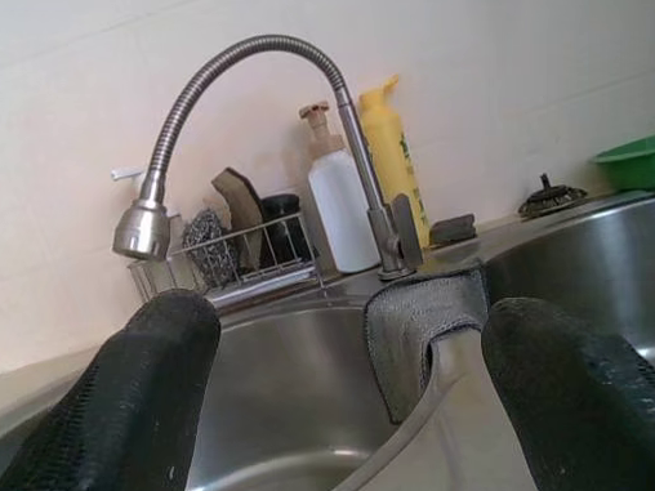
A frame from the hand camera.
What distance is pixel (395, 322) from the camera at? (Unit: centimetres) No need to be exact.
42 centimetres
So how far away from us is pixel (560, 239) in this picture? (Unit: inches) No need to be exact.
21 inches
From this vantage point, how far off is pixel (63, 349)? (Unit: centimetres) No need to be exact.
65 centimetres
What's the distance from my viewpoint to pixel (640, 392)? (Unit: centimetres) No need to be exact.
6 centimetres
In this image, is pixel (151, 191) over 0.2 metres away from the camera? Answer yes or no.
yes
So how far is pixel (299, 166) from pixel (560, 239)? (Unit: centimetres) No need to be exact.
30 centimetres
